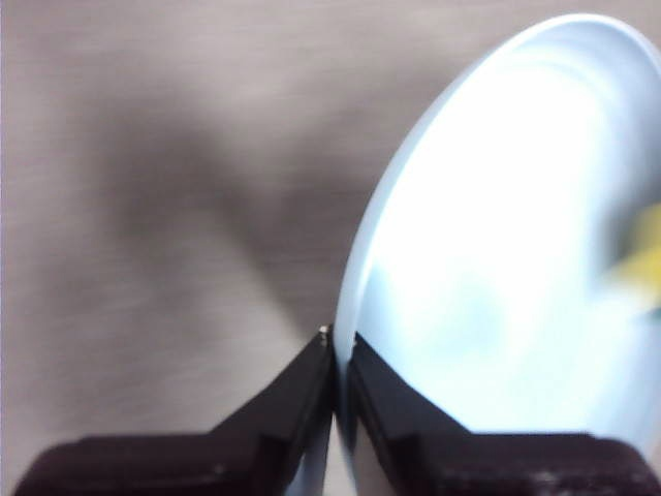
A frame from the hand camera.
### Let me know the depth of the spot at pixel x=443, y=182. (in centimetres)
15.5cm

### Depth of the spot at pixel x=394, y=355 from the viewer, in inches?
5.9in

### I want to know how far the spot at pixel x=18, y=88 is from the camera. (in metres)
0.265m

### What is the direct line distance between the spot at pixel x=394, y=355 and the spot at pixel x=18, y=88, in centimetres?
26.1cm

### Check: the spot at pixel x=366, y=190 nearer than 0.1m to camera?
No

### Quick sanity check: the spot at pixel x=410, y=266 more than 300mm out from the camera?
No

